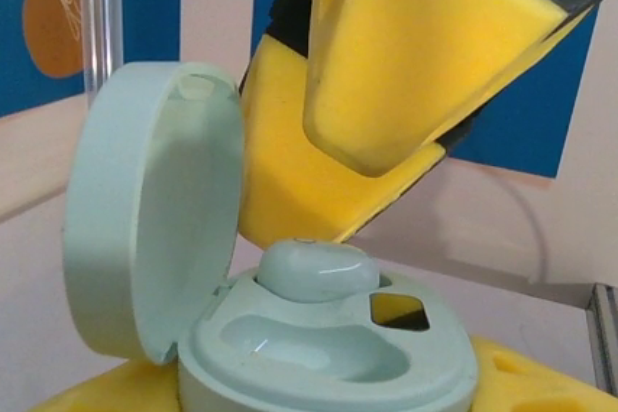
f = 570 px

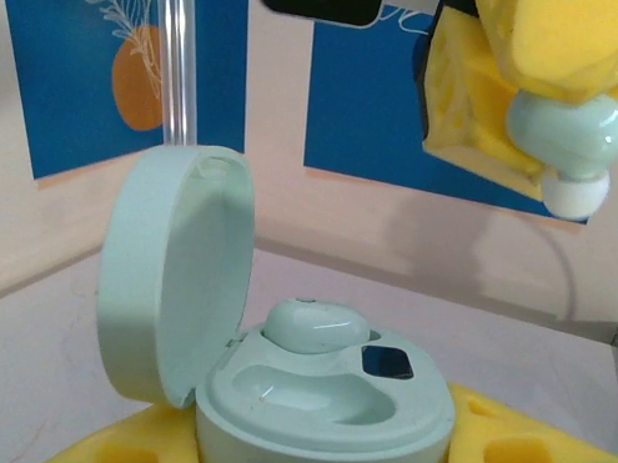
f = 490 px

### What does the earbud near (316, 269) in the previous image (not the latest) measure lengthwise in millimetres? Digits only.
19

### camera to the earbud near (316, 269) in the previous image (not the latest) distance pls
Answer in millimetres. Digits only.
89

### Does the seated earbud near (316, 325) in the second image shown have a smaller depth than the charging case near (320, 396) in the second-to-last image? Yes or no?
no

